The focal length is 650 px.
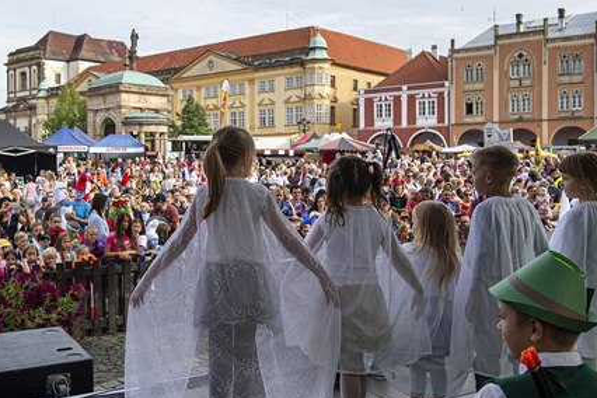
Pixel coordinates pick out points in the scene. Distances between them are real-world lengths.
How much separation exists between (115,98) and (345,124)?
26.8 metres

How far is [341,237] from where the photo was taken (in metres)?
4.07

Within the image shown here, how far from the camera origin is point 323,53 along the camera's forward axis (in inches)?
2680

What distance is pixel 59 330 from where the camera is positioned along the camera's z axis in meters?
5.54

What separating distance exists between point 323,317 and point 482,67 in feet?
178

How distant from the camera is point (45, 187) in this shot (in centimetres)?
1719

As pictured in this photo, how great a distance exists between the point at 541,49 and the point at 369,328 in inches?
2083

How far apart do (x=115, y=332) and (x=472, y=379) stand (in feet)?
15.6

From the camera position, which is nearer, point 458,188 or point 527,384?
point 527,384

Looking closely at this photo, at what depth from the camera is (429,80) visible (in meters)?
58.5

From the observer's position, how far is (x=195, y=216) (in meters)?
3.66

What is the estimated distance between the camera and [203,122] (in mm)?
67945

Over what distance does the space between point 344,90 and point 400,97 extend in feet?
42.7

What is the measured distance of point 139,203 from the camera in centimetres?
1358

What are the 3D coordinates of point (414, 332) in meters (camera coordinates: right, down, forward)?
(0.75, 0.87, 4.27)

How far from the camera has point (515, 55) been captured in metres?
53.4

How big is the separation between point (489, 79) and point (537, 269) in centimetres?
5485

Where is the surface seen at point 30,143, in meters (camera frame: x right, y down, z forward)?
(-7.92, -1.64, 18.79)

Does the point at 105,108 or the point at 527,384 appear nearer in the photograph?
the point at 527,384

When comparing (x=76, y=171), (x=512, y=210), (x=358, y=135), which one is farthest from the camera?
(x=358, y=135)

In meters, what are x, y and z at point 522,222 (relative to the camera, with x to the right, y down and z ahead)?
(1.44, 0.15, 4.32)

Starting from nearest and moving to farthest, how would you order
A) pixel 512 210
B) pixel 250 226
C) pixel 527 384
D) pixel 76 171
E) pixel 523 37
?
pixel 527 384
pixel 250 226
pixel 512 210
pixel 76 171
pixel 523 37

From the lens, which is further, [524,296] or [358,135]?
[358,135]
